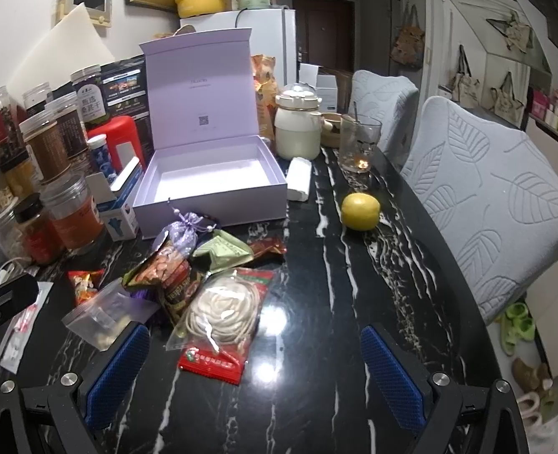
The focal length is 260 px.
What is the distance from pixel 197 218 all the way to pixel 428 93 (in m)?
2.051

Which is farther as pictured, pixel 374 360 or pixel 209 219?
pixel 209 219

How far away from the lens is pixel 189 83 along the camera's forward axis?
44.7 cm

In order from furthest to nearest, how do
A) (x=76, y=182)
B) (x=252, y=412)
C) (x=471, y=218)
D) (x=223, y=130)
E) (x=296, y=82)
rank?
(x=296, y=82), (x=223, y=130), (x=471, y=218), (x=76, y=182), (x=252, y=412)

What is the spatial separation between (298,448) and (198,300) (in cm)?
16.9

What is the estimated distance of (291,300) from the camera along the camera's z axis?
0.890 feet

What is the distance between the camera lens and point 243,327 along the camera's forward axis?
8.84 inches

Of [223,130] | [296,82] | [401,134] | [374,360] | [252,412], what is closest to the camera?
[374,360]

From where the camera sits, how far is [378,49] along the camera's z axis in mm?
2496

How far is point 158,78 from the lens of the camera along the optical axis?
42.7 centimetres

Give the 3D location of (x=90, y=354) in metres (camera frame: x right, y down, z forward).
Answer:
(-0.202, 0.136, 0.196)

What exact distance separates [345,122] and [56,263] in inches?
22.84

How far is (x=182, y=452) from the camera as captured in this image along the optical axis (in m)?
0.138

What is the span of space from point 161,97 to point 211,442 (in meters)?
0.566

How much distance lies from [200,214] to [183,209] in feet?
0.080

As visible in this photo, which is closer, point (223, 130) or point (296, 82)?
point (223, 130)

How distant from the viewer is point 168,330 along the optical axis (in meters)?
0.234

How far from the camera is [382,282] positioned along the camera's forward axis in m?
0.291

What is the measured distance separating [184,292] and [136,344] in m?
0.153

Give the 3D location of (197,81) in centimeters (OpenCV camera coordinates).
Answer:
(-15.9, -30.4, 44.9)

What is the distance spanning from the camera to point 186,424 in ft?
0.527

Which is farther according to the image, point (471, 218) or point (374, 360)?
point (471, 218)

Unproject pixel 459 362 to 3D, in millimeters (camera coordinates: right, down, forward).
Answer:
(203, 141, 200)
